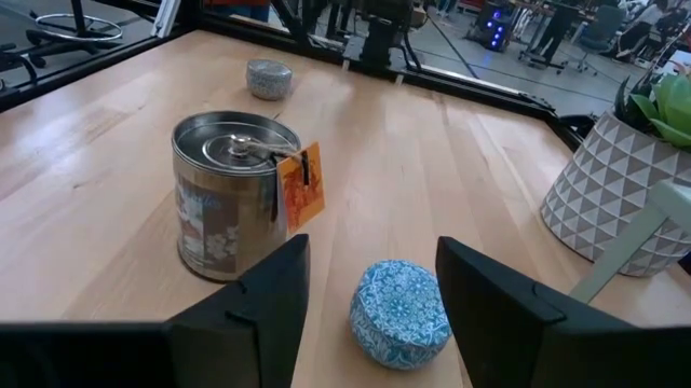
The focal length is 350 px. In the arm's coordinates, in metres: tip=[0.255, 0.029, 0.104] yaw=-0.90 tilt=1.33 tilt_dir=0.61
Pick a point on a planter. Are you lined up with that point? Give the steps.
Planter: at (622, 161)
Going straight down, the gripper lands: below the image
Offset right in the image ≈ 0.249 m
Offset up in the image ≈ 0.192 m
Image right, in the arm's axes = (cos(yaw), sin(yaw)) = (cos(-0.90), sin(-0.90)) = (0.622, -0.783)
Image up, in the arm's axes = (-sin(yaw), cos(yaw)) = (0.783, 0.622)
Move = offset right × image right + offset up × image up = 0.249 × (0.622, -0.783) + 0.192 × (0.783, 0.622) = (0.305, -0.076) m
Target = tip + move = (0.255, 0.029) + (0.305, -0.076) = (0.560, -0.047) m
Length of the move = √(0.305² + (-0.076)²) = 0.314 m
Lined up (within 0.02 m)? 0.314 ≥ 0.02, so no
